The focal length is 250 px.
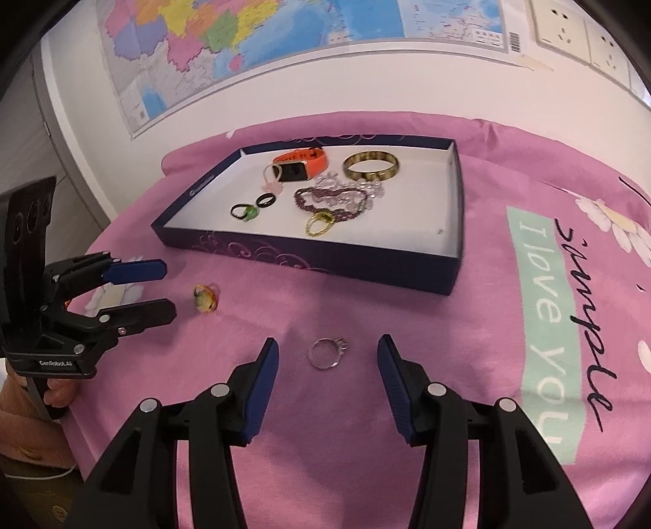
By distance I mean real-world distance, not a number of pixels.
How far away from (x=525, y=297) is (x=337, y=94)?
1.145 ft

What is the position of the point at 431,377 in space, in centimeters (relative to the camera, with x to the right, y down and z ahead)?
(5.2, 4.7, 11.0)

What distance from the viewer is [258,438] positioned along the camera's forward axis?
0.11 m

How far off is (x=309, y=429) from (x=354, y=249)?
9.8cm

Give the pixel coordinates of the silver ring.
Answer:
[328,352]

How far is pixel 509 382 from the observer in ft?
0.31

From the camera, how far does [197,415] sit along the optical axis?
61mm

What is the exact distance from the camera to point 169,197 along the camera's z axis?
1.161 feet

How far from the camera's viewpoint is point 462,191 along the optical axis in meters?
0.15

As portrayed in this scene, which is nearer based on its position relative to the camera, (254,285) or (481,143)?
(254,285)

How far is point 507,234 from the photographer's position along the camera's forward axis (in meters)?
0.16

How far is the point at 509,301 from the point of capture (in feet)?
0.41

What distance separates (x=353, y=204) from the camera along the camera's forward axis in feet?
0.66

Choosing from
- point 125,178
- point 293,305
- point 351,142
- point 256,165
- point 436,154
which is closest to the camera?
point 293,305

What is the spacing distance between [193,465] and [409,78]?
0.39m

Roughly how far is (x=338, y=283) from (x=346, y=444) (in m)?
0.10

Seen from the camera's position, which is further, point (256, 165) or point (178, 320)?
point (256, 165)

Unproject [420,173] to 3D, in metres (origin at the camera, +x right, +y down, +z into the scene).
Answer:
(0.097, -0.111, 0.227)
